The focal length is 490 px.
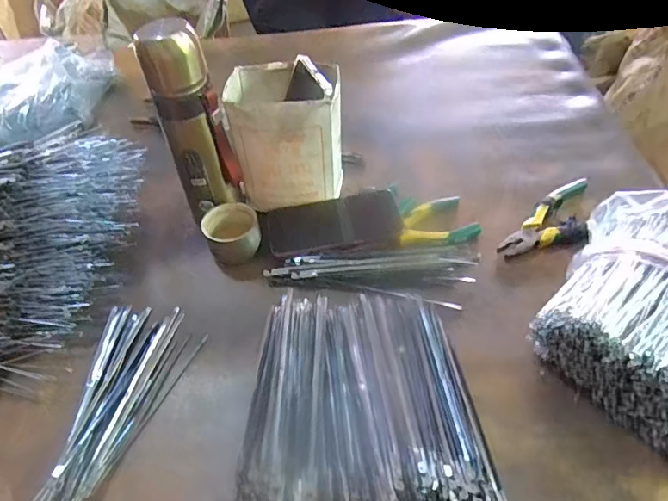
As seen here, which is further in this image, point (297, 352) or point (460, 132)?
point (460, 132)

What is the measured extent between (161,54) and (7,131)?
460 millimetres

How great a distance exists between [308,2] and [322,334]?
961mm

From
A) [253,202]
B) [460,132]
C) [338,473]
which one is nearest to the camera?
[338,473]

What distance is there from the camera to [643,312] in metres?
0.41

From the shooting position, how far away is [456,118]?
29.56 inches

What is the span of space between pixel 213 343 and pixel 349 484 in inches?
7.99

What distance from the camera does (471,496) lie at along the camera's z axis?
38.3cm

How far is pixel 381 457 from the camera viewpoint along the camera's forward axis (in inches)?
15.28

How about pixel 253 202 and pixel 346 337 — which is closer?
pixel 346 337

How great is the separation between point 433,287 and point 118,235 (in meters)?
0.38

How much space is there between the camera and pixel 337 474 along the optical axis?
38.8 centimetres

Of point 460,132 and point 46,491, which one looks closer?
point 46,491

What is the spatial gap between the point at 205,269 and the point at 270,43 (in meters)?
0.54

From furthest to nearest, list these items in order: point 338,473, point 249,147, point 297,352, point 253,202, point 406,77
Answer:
point 406,77
point 253,202
point 249,147
point 297,352
point 338,473

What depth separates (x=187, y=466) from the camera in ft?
1.38

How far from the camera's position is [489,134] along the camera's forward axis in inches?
27.96

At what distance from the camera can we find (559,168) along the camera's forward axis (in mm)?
644

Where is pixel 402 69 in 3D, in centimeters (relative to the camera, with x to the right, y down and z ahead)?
(11.6, -31.1, 85.0)

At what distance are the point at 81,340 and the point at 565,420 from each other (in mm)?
475

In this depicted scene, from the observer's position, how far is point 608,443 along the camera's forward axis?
1.405 ft

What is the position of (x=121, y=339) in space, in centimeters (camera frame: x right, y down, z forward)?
(-22.3, 9.4, 50.3)

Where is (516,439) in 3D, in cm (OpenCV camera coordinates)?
(15.5, 16.1, 42.8)
